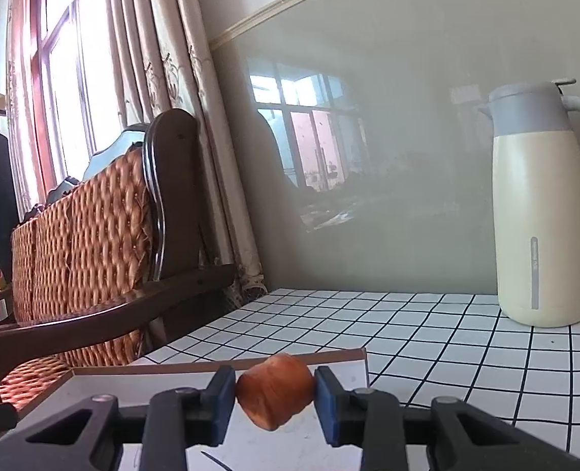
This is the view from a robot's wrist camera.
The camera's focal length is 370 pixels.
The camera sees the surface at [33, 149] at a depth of 65.5 inches.
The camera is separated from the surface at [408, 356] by 14.6 inches.
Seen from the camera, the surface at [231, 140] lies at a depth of 30.9 inches.
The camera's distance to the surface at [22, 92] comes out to 63.3 inches.
